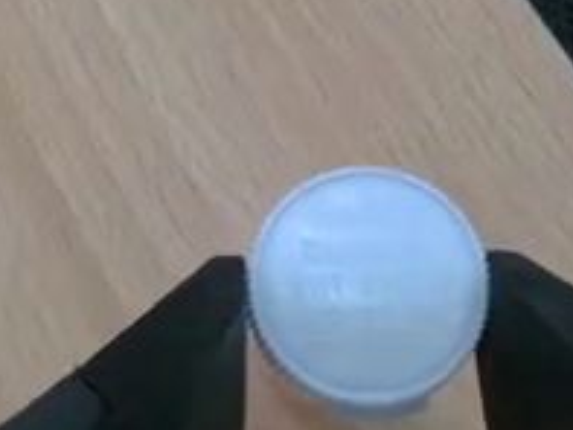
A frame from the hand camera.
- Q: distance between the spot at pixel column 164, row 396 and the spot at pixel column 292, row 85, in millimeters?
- 111 mm
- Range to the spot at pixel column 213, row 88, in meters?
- 0.175 m
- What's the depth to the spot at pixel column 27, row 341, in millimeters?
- 163 mm
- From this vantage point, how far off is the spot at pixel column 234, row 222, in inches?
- 6.7 in
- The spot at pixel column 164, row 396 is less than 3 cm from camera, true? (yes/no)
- No
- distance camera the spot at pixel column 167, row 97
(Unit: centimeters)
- 17.5 cm
